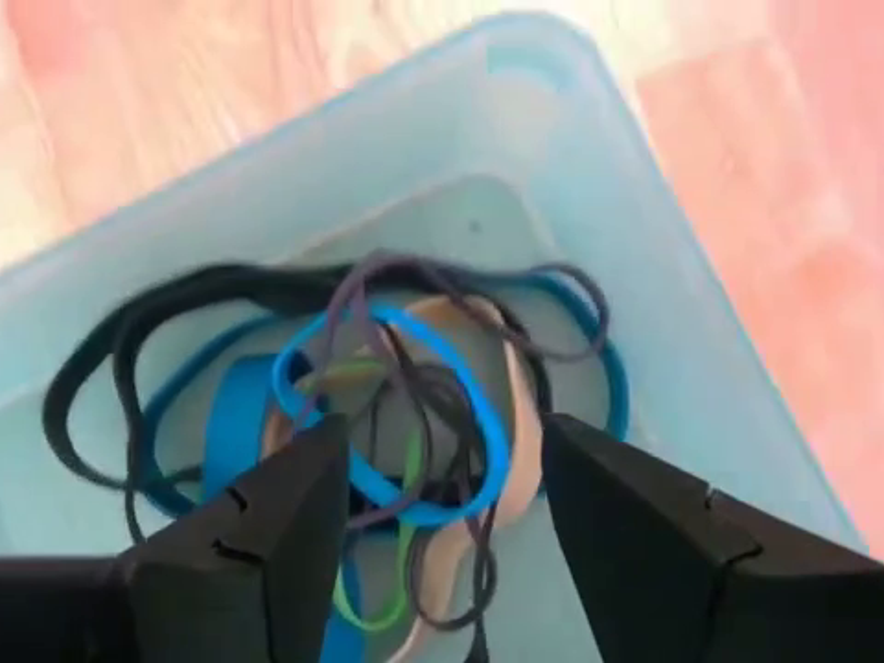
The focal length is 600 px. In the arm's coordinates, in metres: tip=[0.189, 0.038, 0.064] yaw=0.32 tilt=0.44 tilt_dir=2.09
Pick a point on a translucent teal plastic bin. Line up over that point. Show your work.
Translucent teal plastic bin: pixel (476, 159)
Spot straight below the gripper: (447, 418)
Gap right in the picture ≈ 0.009 m
Gap up in the picture ≈ 0.081 m
Picture right, in the arm's axes = (cos(yaw), sin(yaw)) = (cos(0.32), sin(0.32)) = (0.949, 0.315)
Picture up, in the arm's axes = (-sin(yaw), cos(yaw)) = (-0.315, 0.949)
Move = gap right · picture right + gap up · picture up = 0.009 · (0.949, 0.315) + 0.081 · (-0.315, 0.949) = (-0.017, 0.080) m
New position = tip + move = (0.189, 0.038) + (-0.017, 0.080) = (0.172, 0.118) m
Distance to move = √((-0.017)² + 0.080²) = 0.082 m
Lined up already (within 0.02 m)? 0.082 ≥ 0.02, so no
